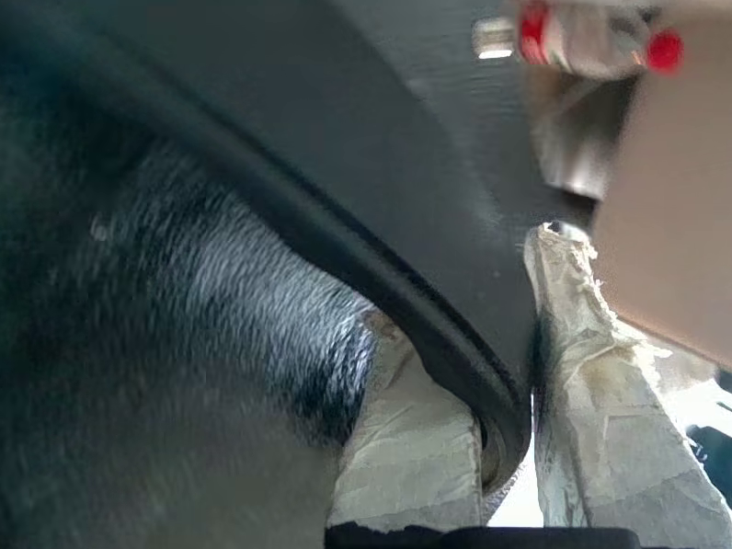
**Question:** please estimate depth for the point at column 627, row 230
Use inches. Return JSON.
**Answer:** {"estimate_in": 23.7}

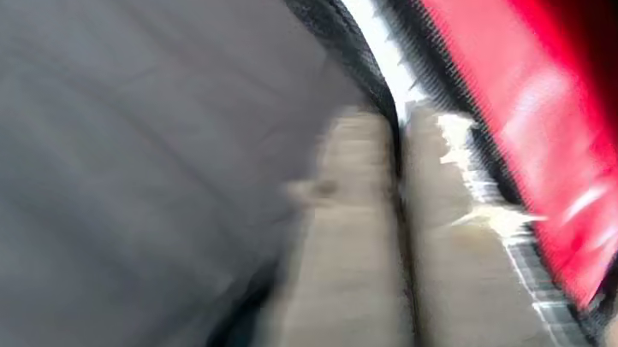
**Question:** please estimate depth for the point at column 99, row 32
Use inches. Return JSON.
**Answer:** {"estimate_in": 10.8}

